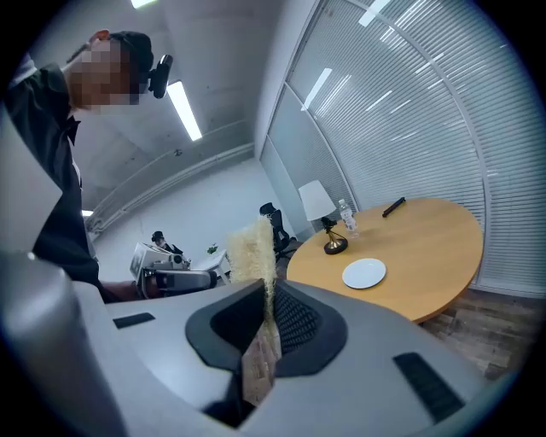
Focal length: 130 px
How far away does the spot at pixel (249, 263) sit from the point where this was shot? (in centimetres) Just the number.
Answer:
11.4
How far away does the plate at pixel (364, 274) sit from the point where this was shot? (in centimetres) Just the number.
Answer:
37.4
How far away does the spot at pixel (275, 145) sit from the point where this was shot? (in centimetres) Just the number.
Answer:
221.8
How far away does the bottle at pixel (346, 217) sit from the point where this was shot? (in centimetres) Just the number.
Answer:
64.9
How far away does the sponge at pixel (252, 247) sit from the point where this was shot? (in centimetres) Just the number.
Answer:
11.6
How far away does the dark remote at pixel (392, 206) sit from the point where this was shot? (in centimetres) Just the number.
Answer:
67.4
